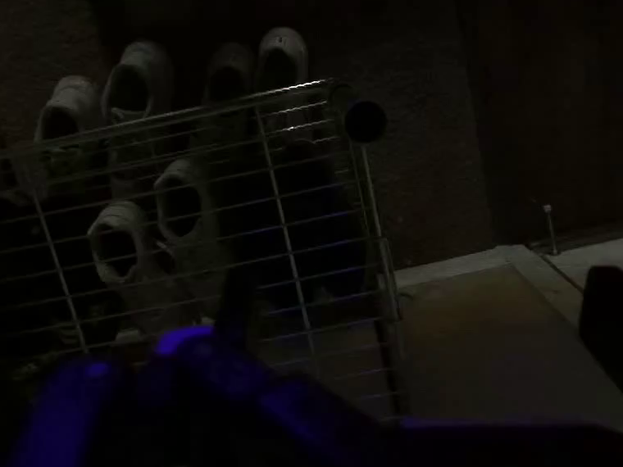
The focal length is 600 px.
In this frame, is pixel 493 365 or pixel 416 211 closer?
pixel 493 365

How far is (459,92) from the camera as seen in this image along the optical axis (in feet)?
2.311

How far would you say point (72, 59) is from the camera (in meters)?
0.696

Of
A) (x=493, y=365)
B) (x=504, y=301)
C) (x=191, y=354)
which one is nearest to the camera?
(x=191, y=354)

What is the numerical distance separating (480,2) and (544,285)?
12.87 inches

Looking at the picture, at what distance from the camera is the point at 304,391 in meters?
0.097

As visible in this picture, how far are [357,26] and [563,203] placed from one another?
32.7cm

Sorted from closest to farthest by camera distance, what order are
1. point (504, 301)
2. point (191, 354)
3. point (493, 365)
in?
point (191, 354), point (493, 365), point (504, 301)

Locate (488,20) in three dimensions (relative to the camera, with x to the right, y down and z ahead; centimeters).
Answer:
(20.2, -24.4, 69.2)

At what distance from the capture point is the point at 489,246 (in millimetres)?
748

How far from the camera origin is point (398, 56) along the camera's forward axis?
69.5 cm

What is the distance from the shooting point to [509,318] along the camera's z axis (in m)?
0.610

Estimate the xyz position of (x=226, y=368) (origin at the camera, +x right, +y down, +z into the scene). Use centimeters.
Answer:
(-1.6, 2.5, 11.0)

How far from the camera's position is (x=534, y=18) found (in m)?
0.691

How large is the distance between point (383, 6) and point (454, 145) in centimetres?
18.0

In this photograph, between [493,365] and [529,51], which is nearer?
[493,365]

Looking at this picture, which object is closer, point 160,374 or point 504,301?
point 160,374

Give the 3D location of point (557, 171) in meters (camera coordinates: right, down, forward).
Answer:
(0.296, -0.075, 0.727)

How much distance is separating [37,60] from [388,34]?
0.405m

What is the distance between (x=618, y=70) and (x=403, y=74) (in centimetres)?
25.0

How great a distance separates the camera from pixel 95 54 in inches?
27.37

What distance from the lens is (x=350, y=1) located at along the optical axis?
68.2 cm

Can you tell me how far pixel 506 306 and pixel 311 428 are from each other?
0.584 meters
